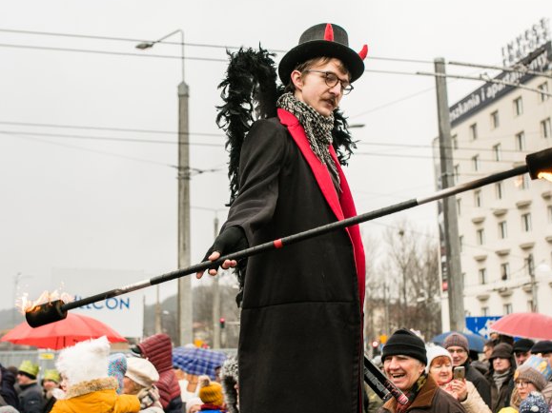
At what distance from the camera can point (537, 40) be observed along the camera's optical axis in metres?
49.9

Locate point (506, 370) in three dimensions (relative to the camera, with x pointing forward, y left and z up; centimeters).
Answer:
(855, -276, -197)

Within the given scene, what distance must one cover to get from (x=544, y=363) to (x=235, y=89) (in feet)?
19.7

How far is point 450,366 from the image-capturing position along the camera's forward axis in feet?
19.7

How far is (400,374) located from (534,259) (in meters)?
48.6

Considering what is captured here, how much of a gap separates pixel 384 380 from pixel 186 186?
544 inches

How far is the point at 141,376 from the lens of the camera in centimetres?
551

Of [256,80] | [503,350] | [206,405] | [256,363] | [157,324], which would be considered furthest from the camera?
[157,324]

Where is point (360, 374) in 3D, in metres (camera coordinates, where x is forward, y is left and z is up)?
(2.39, -0.29, -0.57)

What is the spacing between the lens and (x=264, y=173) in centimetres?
242

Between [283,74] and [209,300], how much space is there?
62503 mm

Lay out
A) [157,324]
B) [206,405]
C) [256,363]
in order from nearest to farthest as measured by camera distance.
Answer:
[256,363]
[206,405]
[157,324]

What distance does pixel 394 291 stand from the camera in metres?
49.3

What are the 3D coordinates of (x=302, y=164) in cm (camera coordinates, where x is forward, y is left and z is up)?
(257, -10, 15)

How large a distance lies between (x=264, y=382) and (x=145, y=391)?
139 inches

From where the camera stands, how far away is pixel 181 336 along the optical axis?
1631 cm

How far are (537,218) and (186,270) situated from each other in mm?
50673

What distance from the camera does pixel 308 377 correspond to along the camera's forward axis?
7.48 feet

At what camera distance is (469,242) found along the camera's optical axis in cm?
5666

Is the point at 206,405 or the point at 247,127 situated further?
the point at 206,405

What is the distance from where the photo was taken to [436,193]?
212 centimetres

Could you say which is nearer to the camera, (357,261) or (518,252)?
(357,261)

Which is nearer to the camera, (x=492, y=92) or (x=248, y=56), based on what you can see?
(x=248, y=56)
